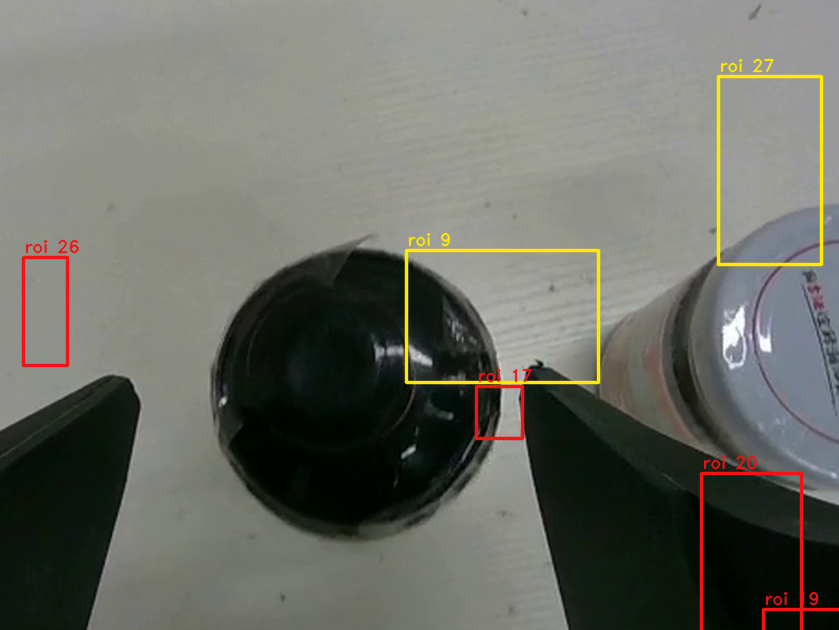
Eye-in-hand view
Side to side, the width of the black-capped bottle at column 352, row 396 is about 55 millimeters.
